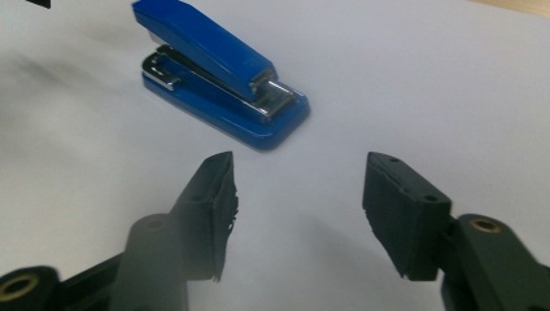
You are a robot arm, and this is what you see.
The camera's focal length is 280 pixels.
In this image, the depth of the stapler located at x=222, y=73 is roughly 16.6 cm.
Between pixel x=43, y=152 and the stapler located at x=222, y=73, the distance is 13.3 cm.
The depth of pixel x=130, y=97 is 21.6 cm.
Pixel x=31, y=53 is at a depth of 27.2 cm.
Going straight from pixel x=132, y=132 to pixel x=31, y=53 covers 18.2 cm.
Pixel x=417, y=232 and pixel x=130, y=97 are 21.6 cm apart.
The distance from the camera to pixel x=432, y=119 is 17.6 cm.
